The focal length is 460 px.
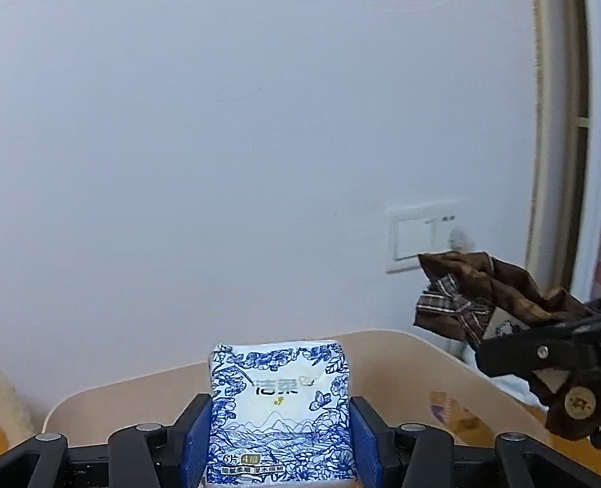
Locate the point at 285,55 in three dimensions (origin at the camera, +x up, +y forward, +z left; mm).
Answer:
(205, 470, 15)

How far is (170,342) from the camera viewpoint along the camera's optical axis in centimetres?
46.7

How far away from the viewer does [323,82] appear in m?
0.505

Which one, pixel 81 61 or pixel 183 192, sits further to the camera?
pixel 183 192

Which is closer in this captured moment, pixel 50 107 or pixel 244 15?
pixel 50 107

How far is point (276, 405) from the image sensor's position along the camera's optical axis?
0.139 metres

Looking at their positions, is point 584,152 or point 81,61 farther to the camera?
point 584,152

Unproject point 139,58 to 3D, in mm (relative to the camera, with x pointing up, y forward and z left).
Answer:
(177, 389, 147)

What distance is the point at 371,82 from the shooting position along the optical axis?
21.30 inches

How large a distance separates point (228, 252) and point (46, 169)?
20.8cm

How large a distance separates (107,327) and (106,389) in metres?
0.136

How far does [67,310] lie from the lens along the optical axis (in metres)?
0.398

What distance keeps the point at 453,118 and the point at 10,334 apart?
2.048 ft

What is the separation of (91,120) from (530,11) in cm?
76.2

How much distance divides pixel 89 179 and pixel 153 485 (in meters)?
0.372

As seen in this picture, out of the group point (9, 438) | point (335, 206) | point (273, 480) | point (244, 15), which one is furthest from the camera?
point (335, 206)

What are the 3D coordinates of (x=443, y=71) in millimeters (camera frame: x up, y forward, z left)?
(251, 607, -204)

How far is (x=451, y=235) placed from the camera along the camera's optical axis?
0.678m

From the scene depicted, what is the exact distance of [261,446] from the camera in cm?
12.9

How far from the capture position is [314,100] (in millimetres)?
504

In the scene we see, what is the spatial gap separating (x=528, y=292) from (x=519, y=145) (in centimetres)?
64.3

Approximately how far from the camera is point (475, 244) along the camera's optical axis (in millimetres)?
729

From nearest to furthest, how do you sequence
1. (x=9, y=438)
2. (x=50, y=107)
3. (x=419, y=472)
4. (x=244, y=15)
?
(x=419, y=472)
(x=9, y=438)
(x=50, y=107)
(x=244, y=15)
